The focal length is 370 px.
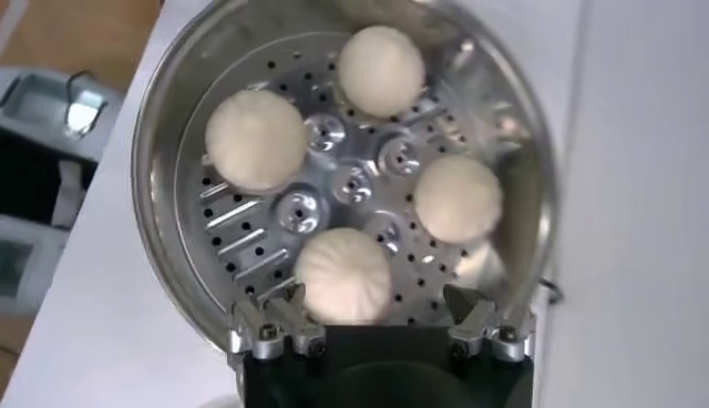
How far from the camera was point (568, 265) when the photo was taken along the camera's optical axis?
530mm

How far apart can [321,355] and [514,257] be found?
0.21 metres

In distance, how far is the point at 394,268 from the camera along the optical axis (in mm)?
320

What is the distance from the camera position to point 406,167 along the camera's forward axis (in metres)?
0.34

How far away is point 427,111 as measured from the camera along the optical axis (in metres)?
0.35

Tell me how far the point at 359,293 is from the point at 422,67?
0.658 feet

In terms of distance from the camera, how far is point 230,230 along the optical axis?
29.0cm

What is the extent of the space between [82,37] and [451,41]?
1.29 metres

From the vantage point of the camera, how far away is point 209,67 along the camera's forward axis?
27.9 centimetres

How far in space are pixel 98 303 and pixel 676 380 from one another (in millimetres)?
769

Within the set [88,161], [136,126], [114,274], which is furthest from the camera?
[88,161]

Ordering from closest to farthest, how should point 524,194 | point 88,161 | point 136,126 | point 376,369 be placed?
point 376,369 < point 136,126 < point 524,194 < point 88,161

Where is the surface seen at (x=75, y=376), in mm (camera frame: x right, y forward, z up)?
(-290, 374, -172)

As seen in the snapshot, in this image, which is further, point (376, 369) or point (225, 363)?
point (225, 363)

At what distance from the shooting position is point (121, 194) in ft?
1.36

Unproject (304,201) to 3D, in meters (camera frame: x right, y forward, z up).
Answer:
(-0.046, 0.307, 0.006)

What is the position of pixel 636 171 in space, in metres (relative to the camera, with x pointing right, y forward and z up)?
(0.450, 0.589, 0.060)

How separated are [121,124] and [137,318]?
22.4 cm

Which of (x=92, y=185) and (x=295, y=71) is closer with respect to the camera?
(x=295, y=71)

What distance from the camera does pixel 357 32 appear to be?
13.09 inches

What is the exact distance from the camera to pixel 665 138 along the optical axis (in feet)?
2.02

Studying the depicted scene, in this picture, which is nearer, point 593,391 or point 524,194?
point 524,194

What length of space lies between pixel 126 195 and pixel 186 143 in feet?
0.62
